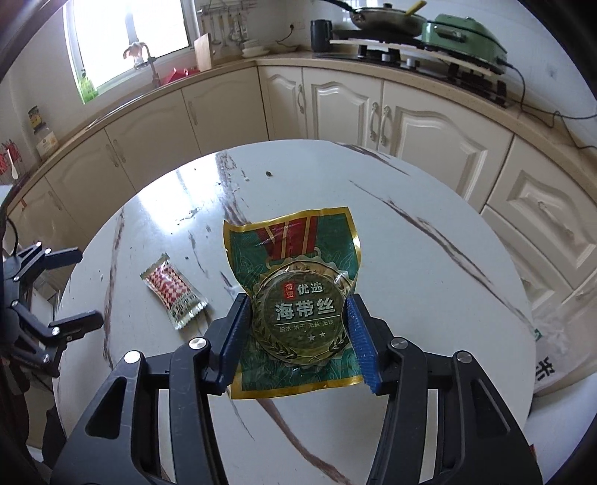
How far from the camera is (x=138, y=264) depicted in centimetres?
21.5

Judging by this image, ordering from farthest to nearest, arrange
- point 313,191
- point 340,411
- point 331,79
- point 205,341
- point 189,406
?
1. point 331,79
2. point 313,191
3. point 340,411
4. point 205,341
5. point 189,406

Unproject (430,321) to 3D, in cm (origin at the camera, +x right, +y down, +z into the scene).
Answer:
(10.7, 6.4, 15.2)

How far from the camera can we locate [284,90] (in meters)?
0.95

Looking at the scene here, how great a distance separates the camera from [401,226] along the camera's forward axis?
0.22m

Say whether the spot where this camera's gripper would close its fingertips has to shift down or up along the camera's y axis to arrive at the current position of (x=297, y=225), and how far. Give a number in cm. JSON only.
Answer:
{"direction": "up", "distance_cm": 4.5}

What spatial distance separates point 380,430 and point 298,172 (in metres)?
0.29

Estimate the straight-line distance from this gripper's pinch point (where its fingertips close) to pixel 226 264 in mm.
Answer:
102

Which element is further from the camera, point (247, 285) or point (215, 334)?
point (247, 285)

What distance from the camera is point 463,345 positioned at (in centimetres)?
13.3

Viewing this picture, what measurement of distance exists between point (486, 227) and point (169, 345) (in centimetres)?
35.1

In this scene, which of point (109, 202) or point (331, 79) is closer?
point (331, 79)

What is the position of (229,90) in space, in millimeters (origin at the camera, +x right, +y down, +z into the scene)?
(-354, -799, 998)

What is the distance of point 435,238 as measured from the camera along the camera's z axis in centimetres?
20.4

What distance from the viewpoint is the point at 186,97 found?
88.9cm

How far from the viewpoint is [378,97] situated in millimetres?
583

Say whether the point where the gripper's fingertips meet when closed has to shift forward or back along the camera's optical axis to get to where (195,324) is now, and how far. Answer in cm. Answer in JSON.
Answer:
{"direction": "forward", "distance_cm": 4.1}

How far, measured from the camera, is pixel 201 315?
17.5 centimetres

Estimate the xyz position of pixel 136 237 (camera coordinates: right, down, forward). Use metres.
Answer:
(-0.204, -0.004, 0.244)

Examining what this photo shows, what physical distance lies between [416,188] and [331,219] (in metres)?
0.19

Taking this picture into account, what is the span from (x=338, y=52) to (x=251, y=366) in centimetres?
156.6

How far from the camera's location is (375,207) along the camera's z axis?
239mm

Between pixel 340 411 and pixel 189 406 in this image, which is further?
pixel 340 411

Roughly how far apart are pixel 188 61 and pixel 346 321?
177.3 cm

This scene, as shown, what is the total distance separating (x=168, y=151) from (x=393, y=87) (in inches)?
42.43

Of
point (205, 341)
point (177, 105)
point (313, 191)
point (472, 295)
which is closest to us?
point (205, 341)

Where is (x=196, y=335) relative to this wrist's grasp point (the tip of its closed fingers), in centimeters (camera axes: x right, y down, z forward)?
(-8.1, 4.0, 3.3)
